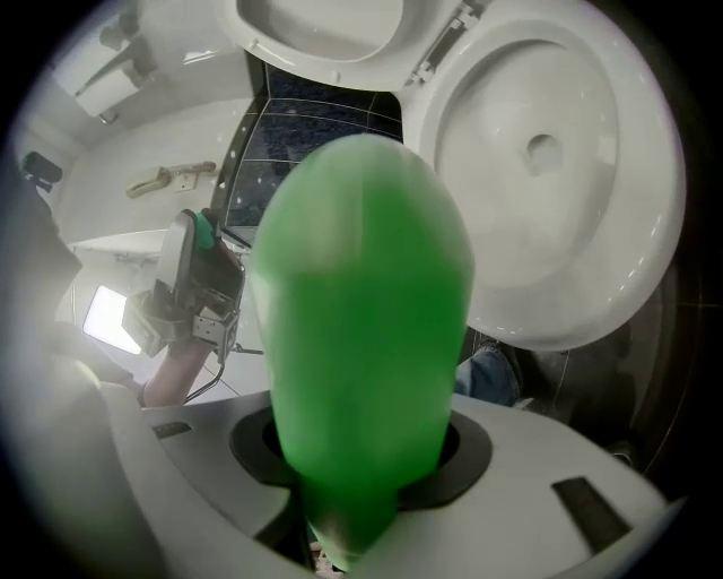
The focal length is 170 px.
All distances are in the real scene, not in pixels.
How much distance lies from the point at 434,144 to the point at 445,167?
50 mm

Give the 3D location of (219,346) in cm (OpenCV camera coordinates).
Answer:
(-17.6, 6.5, 16.8)

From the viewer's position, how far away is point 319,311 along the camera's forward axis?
4.7cm

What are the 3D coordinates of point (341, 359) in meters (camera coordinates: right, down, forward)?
(-0.006, 0.019, 0.047)

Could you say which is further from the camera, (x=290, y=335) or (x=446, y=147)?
(x=446, y=147)

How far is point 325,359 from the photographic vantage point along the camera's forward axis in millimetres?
47

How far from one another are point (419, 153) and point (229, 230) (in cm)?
53.3

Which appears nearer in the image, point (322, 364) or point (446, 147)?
point (322, 364)

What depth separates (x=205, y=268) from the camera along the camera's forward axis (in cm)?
16.9

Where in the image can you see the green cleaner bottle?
[362,282]

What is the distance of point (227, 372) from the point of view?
1.048 meters

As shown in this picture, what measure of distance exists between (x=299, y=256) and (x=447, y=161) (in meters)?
0.359

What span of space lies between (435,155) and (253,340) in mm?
1183

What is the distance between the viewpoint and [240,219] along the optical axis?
0.413 m

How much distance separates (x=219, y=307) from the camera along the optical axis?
0.174m

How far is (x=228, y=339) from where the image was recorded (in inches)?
7.16

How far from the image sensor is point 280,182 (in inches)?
17.12
